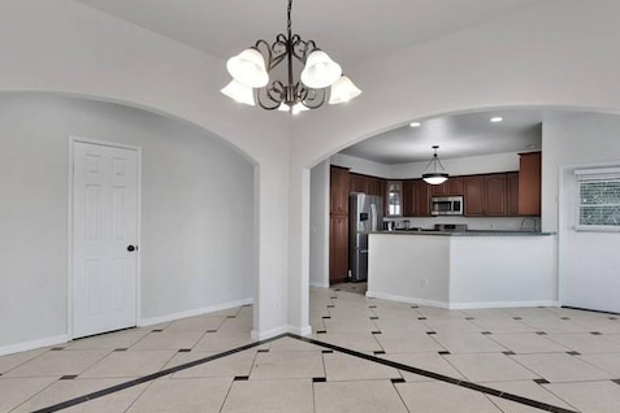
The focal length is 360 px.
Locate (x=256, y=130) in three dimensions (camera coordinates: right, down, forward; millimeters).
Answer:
(-579, -848, 4212)

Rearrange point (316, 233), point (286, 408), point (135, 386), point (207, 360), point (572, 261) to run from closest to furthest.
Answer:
point (286, 408)
point (135, 386)
point (207, 360)
point (572, 261)
point (316, 233)

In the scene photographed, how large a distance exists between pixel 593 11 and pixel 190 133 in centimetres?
458

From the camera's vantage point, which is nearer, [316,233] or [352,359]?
[352,359]

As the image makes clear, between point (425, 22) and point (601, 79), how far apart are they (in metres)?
1.42

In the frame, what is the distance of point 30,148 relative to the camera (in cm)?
397

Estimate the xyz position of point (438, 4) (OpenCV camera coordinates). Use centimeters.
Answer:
(102, -158, 282)

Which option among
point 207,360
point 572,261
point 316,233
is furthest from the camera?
point 316,233

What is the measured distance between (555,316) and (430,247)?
1.95 metres

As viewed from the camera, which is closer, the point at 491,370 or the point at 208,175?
the point at 491,370

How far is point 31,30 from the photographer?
9.34ft

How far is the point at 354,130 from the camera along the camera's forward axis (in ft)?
12.8

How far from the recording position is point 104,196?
4.48 meters

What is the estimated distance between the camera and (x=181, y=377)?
123 inches

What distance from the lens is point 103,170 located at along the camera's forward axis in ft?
14.7

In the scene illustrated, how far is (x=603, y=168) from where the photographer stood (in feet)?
16.3

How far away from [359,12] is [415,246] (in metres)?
3.83

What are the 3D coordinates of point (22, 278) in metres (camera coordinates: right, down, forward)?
(-2.84, 0.73, 3.90)

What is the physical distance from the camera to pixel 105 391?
9.50 ft

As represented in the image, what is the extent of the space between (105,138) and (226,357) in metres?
2.88

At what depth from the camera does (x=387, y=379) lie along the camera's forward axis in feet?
9.52

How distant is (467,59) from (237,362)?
3.45m

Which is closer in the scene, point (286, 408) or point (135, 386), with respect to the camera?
point (286, 408)
